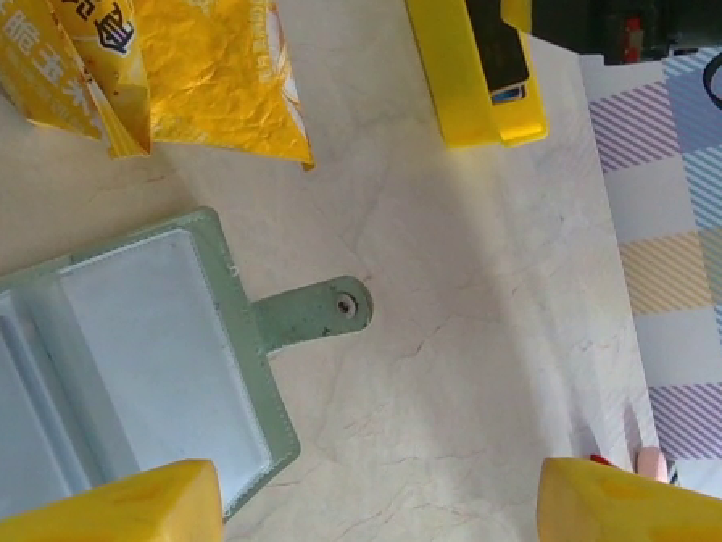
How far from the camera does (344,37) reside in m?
0.333

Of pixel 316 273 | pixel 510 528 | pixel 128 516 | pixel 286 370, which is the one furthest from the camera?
pixel 510 528

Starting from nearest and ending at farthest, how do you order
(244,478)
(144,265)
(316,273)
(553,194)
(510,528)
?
(144,265)
(244,478)
(316,273)
(510,528)
(553,194)

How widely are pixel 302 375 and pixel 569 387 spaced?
31.7 cm

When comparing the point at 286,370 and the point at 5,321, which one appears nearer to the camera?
the point at 5,321

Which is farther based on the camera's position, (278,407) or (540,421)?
(540,421)

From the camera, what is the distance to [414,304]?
0.348 m

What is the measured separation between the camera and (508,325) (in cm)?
43.9

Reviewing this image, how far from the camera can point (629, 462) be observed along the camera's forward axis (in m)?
0.607

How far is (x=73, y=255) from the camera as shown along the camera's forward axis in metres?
0.191

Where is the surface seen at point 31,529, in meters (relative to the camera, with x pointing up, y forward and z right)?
(-0.029, 0.072, -0.037)

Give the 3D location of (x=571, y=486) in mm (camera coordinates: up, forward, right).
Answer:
(-27, 79, 26)

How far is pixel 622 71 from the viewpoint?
28.86 inches

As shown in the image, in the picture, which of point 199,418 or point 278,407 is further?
point 278,407

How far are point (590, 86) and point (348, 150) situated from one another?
0.545 m

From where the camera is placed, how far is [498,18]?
0.381m

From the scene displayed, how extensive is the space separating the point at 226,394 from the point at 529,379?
0.928ft

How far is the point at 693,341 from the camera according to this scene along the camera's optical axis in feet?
2.366

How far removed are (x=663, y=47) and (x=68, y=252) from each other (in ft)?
0.913

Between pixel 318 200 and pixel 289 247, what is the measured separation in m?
0.033

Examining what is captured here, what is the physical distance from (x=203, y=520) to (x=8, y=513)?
10.4 centimetres

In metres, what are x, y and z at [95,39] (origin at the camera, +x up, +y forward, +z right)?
(0.054, 0.147, -0.062)

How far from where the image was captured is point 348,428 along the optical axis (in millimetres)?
287
